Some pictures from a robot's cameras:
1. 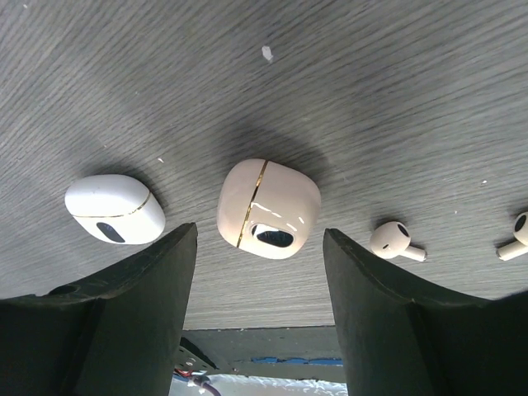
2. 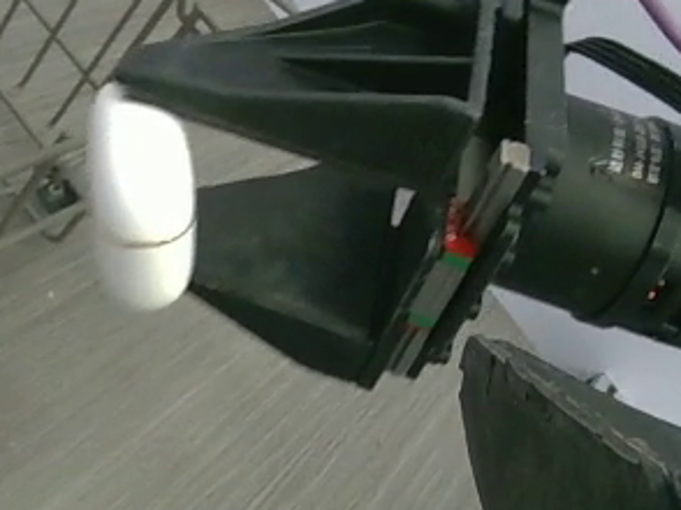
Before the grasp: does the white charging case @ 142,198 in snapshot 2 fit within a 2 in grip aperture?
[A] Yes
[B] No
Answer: A
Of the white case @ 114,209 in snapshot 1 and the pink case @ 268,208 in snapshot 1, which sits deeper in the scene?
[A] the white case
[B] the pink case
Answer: A
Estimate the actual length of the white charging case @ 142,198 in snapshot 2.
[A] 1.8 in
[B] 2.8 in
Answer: A
